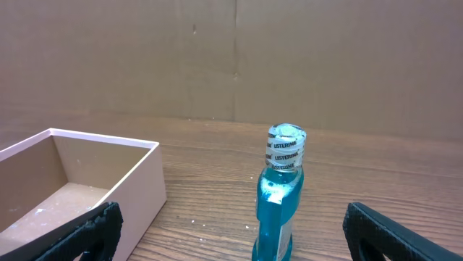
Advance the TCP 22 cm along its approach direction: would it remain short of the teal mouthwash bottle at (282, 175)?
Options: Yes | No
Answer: No
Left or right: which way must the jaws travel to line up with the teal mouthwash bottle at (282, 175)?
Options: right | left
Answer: right
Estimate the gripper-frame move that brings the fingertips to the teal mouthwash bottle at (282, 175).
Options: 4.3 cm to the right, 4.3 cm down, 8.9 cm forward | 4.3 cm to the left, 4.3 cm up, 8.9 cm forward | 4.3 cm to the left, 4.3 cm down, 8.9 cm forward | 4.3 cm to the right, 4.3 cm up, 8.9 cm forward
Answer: 4.3 cm to the right, 4.3 cm down, 8.9 cm forward
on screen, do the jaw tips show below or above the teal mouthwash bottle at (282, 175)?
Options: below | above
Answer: below
